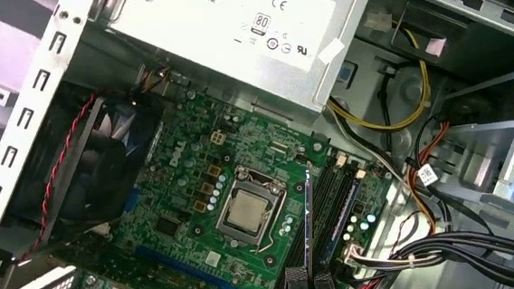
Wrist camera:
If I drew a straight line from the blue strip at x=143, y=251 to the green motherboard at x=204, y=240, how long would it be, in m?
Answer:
0.057 m
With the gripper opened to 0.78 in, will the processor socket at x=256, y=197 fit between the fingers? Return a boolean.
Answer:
False
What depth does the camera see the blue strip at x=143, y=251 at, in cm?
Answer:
33.7 cm
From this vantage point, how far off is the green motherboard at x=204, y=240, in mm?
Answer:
344 mm
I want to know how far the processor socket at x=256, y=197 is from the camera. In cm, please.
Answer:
33.8 cm
